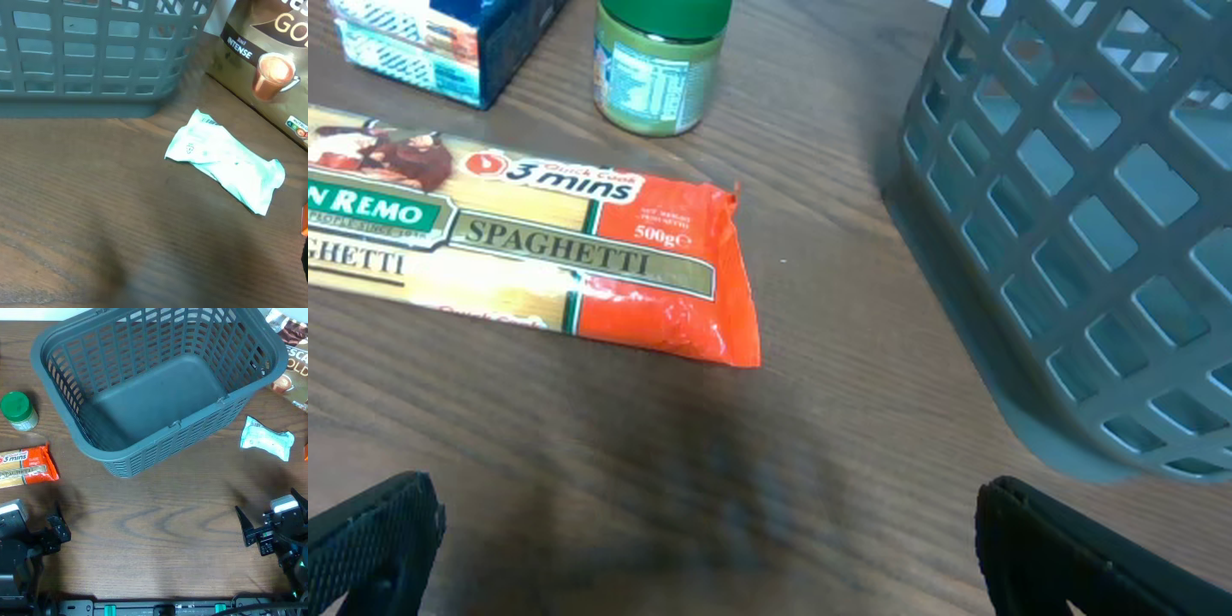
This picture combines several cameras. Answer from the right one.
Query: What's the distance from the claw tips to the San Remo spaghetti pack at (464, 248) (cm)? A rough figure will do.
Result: About 16 cm.
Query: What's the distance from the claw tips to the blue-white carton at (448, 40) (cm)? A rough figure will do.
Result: About 26 cm.
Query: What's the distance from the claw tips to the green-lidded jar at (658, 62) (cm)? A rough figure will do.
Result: About 24 cm.
